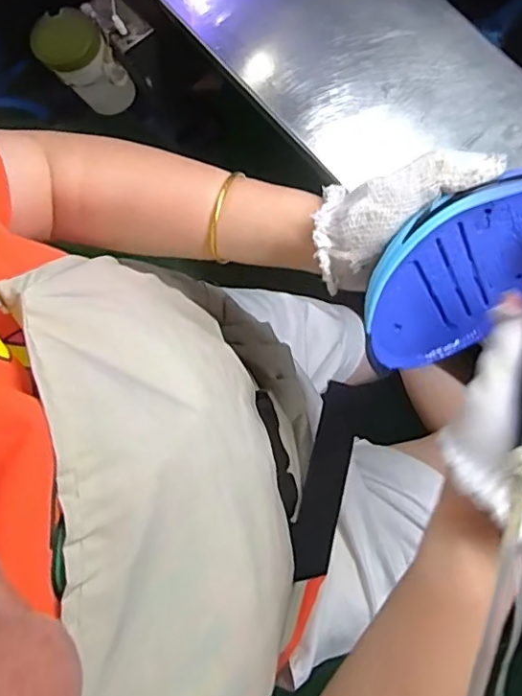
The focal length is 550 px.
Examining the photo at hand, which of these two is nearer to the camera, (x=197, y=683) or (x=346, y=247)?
(x=197, y=683)

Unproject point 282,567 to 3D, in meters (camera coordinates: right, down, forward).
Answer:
(0.015, 0.108, 0.323)

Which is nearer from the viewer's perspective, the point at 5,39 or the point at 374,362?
the point at 374,362

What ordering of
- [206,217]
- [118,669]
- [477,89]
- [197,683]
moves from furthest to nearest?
[477,89]
[206,217]
[197,683]
[118,669]

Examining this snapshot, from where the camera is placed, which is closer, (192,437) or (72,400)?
(72,400)

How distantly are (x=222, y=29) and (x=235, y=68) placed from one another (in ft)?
0.178

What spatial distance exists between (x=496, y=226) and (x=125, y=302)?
208mm

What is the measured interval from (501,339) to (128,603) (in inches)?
7.74

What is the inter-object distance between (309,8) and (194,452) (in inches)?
20.79

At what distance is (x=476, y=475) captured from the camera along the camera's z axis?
0.263 metres

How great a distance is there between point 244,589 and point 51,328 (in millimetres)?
142

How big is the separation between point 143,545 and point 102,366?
0.069m

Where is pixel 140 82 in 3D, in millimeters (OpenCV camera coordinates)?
(-159, -357, 703)

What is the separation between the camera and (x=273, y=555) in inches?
12.33

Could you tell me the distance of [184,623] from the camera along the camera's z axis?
24.4 cm

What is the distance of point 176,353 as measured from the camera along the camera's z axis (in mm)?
284

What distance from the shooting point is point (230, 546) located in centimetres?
27.1

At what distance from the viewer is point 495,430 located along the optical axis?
261 millimetres

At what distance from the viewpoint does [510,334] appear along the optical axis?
0.271 m

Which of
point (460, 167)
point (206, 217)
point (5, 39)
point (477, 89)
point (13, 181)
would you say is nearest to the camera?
point (460, 167)

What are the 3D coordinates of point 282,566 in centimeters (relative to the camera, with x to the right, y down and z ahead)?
(1.5, 10.8, 32.4)

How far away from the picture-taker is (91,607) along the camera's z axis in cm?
21.7

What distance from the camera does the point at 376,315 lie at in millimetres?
310
